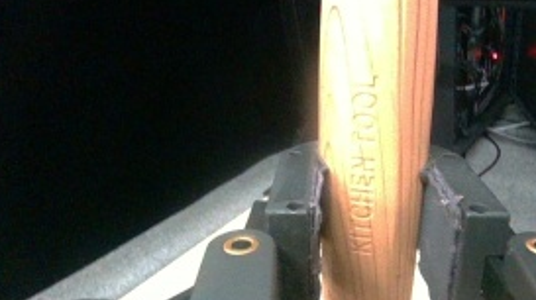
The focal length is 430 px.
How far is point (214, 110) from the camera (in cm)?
133.9
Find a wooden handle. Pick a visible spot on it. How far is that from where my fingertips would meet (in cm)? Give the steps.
Where the fingertips would meet: pixel (359, 185), depth: about 11.2 cm
Wooden handle: pixel (379, 10), depth: about 8.2 cm
Ahead = object depth - fingertip depth = 8.2 - 11.2 = -3.0 cm
Right of the fingertips: about 0.2 cm
Down from the fingertips: about -3.5 cm
Distance = sqrt(ahead^2 + right^2 + down^2) = sqrt((-3.0)^2 + 0.2^2 + (-3.5)^2) = 4.6 cm
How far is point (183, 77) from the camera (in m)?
1.23
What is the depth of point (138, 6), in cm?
107.2
